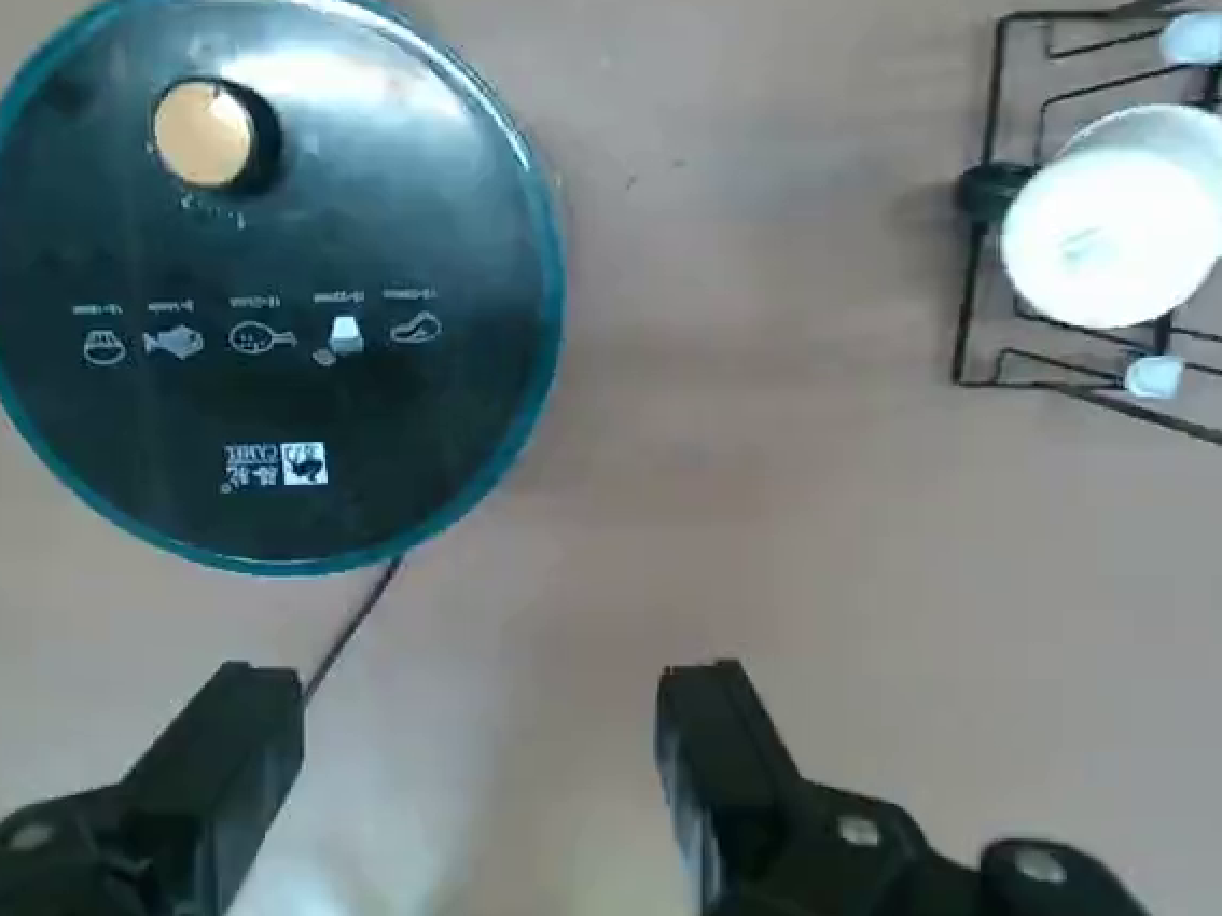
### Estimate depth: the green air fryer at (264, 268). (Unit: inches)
About 11.1in.

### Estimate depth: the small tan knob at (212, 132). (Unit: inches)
About 10.0in.

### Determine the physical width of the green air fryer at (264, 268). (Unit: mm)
I'd say 209mm.

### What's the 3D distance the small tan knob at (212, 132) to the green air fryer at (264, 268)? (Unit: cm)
I'd say 4.7cm.

